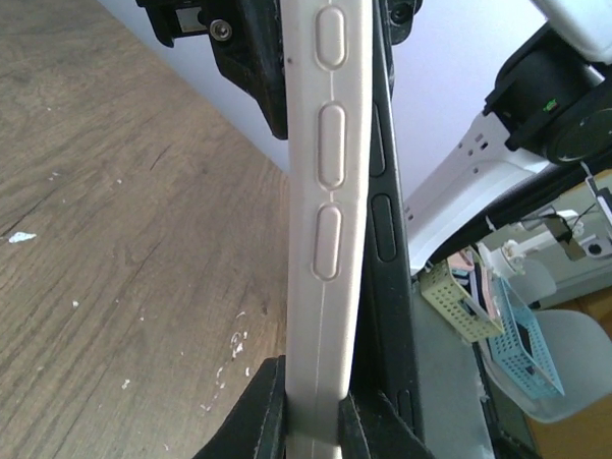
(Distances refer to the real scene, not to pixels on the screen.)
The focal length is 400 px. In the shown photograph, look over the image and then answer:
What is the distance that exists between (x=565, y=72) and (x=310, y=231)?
327 millimetres

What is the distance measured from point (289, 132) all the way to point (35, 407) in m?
0.30

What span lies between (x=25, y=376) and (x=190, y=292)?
169mm

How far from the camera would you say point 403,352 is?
0.08 m

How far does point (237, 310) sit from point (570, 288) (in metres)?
3.49

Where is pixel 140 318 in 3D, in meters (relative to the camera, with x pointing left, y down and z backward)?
(0.152, 0.081, -0.363)

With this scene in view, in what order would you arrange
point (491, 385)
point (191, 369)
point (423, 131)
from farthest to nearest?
point (491, 385) → point (423, 131) → point (191, 369)

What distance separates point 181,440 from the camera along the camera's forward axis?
12.95 inches

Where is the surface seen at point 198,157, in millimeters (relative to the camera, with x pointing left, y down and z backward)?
(151, -101, -562)

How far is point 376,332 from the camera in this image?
0.08 m

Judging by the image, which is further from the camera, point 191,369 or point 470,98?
point 470,98

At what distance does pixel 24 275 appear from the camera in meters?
0.31

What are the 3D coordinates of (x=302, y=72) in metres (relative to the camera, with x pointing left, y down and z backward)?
(0.000, -0.025, -0.064)

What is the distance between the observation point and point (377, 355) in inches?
3.27

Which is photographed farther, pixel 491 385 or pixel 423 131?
pixel 491 385

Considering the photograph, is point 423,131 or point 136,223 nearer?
point 136,223

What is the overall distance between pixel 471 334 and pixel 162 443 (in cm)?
77.4

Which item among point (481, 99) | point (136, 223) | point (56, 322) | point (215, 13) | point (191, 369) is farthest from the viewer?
point (481, 99)

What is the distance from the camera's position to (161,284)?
40.1 cm

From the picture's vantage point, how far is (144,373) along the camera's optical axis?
13.27 inches

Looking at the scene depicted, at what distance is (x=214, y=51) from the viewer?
129 millimetres

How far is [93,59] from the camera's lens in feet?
1.68

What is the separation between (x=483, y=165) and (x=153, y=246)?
1.099 feet
